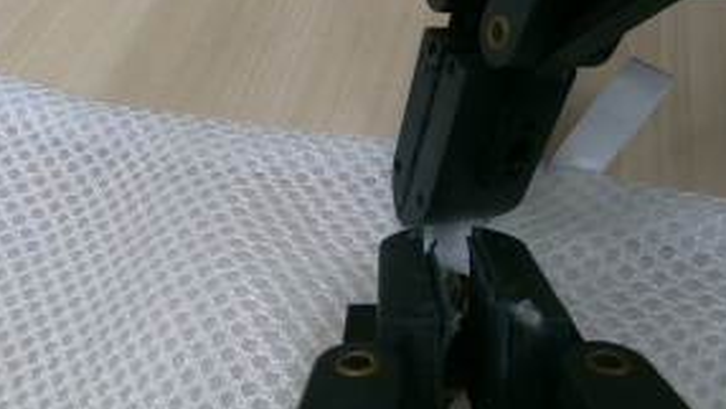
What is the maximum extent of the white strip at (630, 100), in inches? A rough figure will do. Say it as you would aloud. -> one inch
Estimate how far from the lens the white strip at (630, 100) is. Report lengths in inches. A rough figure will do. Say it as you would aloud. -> five inches
